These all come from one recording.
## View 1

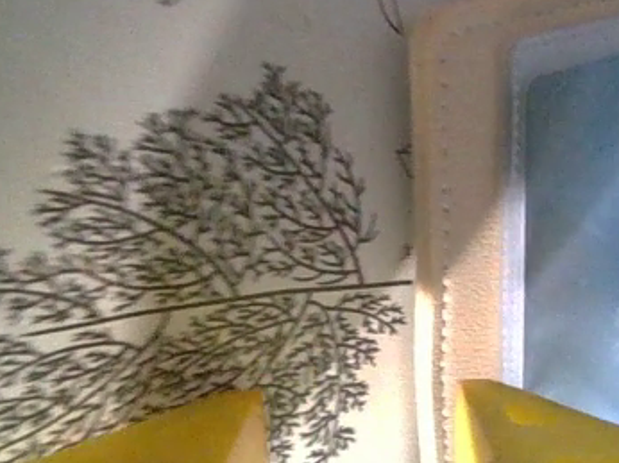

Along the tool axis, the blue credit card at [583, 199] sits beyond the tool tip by 0.028 meters.
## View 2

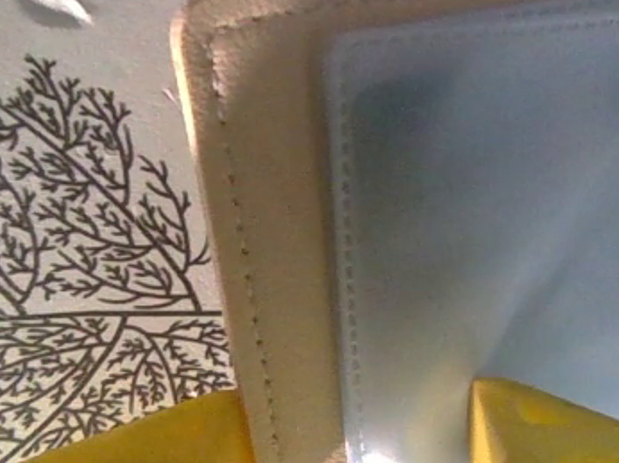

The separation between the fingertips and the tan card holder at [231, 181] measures 0.041 meters.
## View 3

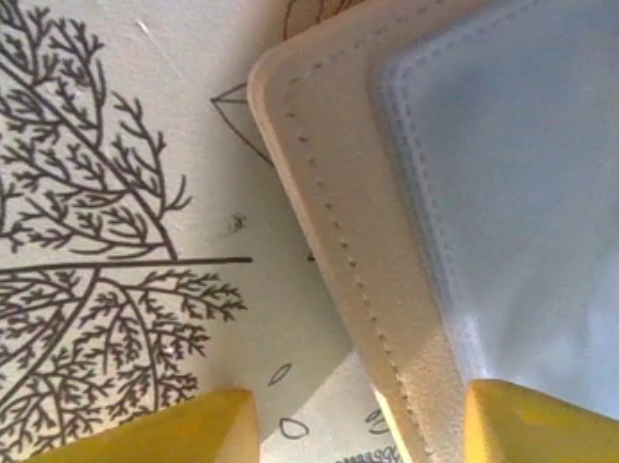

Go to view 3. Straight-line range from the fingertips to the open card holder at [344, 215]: 0.030 meters.
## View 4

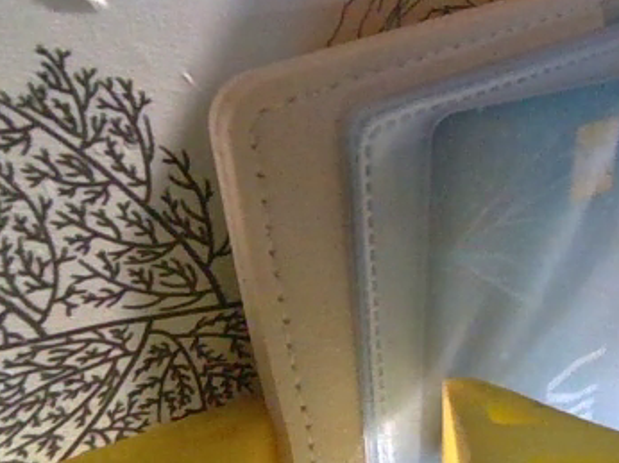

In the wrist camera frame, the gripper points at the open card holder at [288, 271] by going up.
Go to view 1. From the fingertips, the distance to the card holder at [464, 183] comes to 0.035 meters.
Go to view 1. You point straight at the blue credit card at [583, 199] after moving 0.036 meters right and 0.019 meters up.
